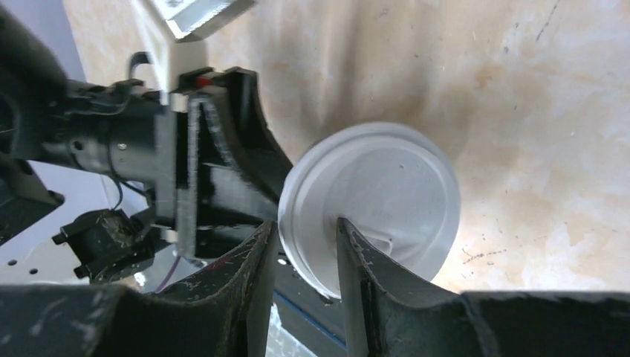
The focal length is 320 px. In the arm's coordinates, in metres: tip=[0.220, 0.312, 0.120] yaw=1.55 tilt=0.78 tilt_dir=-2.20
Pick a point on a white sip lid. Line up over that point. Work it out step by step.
White sip lid: at (373, 178)
Where the gripper would land: (306, 225)
Gap right in the picture ≈ 0.017 m
Gap up in the picture ≈ 0.019 m
Picture right, in the arm's axes = (cos(yaw), sin(yaw)) = (cos(1.55), sin(1.55)) = (0.021, 1.000)
Picture up, in the arm's axes = (-sin(yaw), cos(yaw)) = (-1.000, 0.021)
Move = gap right · picture right + gap up · picture up = 0.017 · (0.021, 1.000) + 0.019 · (-1.000, 0.021) = (-0.019, 0.017) m
Goal = tip + move = (0.220, 0.312) + (-0.019, 0.017) = (0.201, 0.329) m
Length of the move = √((-0.019)² + 0.017²) = 0.025 m
Lined up already (within 0.02 m)? 0.025 ≥ 0.02, so no
